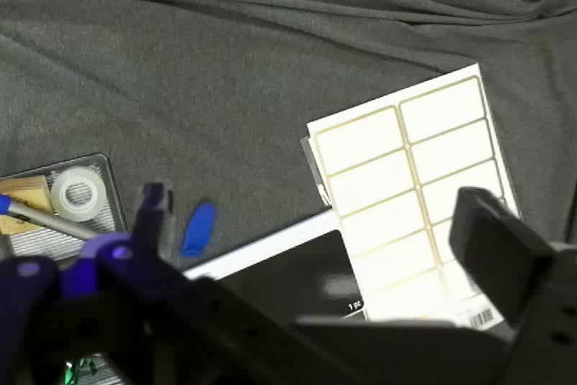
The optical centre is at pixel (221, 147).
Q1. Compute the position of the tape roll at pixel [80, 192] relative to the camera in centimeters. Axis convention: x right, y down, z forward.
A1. -13.7, 4.5, 52.0

